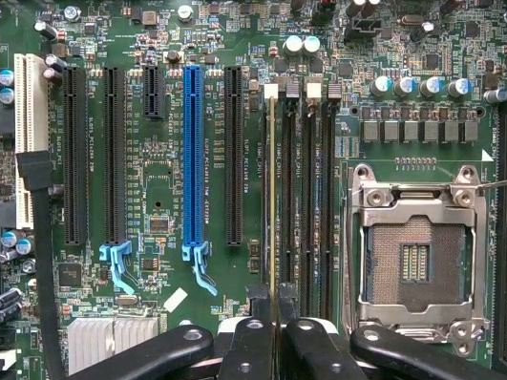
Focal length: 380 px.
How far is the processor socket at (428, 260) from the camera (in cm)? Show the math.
True size ~ 7.5 cm
Edges: (345, 260), (485, 261)
Apparent size = sqrt((485 - 345)**2 + (261 - 260)**2) = 140 px
Depth = focal length * true size / apparent size = 380 * 7.5 / 140 = 20.4 cm
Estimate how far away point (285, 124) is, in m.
0.193
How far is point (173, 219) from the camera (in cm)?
19.7
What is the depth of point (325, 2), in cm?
17.7
